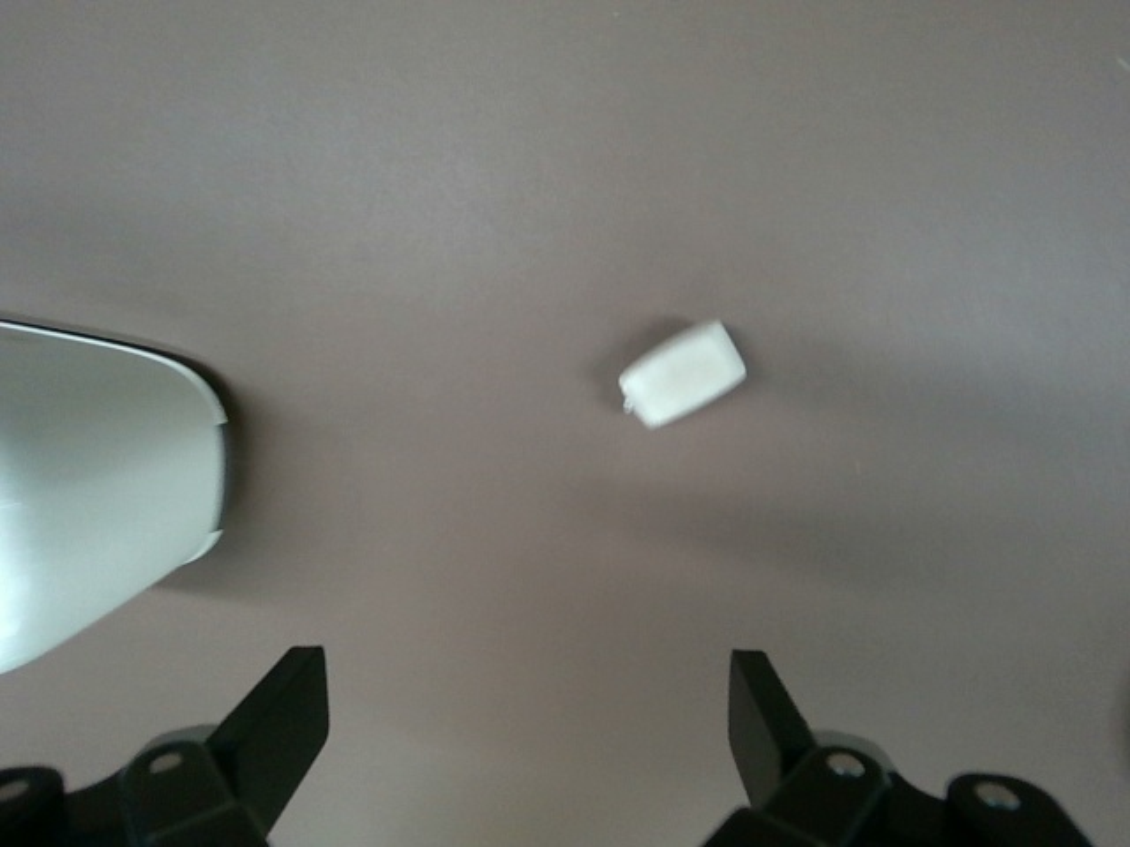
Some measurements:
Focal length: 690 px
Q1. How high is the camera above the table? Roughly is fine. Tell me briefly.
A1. The camera is at 39cm.

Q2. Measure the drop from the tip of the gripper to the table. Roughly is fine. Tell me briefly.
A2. The tips are 25cm up.

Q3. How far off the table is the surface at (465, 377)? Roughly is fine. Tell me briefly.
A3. Its height is 0cm.

